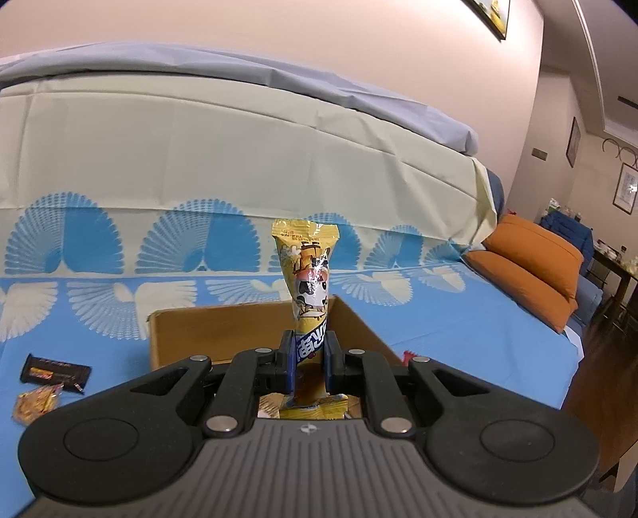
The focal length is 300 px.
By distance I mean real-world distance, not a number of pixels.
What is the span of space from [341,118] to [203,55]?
1.192 ft

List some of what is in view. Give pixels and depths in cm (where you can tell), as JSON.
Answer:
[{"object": "open cardboard box", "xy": [223, 331], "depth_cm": 38.3}, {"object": "blue patterned sheet", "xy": [459, 319], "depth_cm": 72.6}, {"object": "small orange packet", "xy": [36, 403]}, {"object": "tall yellow snack packet", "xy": [309, 279], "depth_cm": 14.8}, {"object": "dark bar", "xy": [56, 369]}]

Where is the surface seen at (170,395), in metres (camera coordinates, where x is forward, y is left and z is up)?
(0.070, 0.039, -0.036)

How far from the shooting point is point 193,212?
0.548 metres

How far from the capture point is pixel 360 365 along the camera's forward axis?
10.1cm

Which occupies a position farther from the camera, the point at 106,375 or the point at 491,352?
the point at 491,352

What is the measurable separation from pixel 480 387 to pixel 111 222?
1.920 ft

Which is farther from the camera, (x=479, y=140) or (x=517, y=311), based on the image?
(x=479, y=140)

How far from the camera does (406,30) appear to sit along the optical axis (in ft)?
2.457

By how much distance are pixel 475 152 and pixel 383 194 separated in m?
0.614

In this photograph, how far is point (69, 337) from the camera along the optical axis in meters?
0.364

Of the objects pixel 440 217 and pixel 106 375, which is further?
pixel 440 217

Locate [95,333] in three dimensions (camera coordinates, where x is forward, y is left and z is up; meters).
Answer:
(0.396, 0.367, -0.115)

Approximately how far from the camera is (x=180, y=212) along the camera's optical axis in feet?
1.746

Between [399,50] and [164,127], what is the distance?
31.81 inches

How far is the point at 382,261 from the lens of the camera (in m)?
0.884

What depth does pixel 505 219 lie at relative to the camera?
47.15 inches

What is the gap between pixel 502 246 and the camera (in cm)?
106.6
